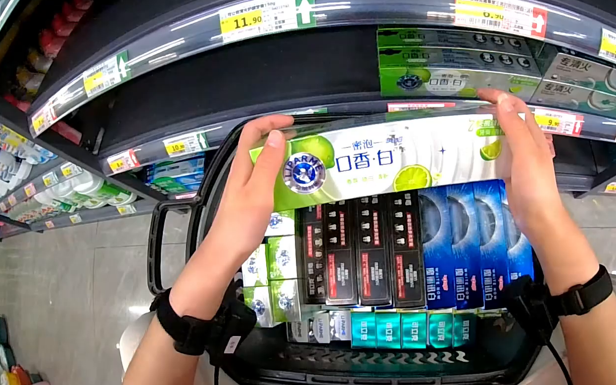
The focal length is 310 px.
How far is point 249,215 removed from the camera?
0.734ft

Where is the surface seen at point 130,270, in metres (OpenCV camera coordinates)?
(-0.655, 0.235, 0.936)

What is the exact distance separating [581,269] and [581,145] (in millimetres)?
650

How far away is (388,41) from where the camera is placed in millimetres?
371

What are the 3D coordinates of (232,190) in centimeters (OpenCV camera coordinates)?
(-6.0, -0.3, 23.6)

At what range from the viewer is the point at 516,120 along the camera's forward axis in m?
0.181

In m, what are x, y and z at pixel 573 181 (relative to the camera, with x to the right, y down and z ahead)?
(0.692, -0.065, 0.588)

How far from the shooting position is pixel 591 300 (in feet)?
0.491

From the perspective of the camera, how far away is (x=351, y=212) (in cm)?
37.3

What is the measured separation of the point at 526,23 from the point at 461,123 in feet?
0.470

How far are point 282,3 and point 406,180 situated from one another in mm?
201

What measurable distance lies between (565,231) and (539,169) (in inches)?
2.11

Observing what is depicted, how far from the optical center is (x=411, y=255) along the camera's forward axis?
13.27 inches

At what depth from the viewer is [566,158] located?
1.997 ft

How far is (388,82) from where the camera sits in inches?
15.18

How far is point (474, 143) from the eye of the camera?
0.209m
